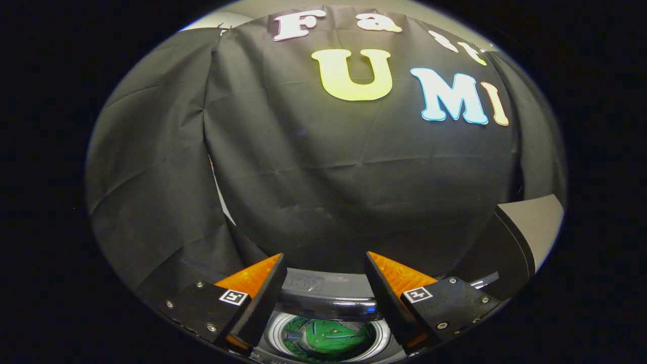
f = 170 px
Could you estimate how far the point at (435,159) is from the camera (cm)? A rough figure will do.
approximately 58cm
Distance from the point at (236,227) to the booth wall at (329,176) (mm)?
approximately 491mm
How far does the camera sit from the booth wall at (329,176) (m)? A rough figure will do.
approximately 0.63m
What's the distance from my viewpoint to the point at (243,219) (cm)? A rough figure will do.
approximately 65cm
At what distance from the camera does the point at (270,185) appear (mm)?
approximately 619mm
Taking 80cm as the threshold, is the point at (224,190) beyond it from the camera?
no
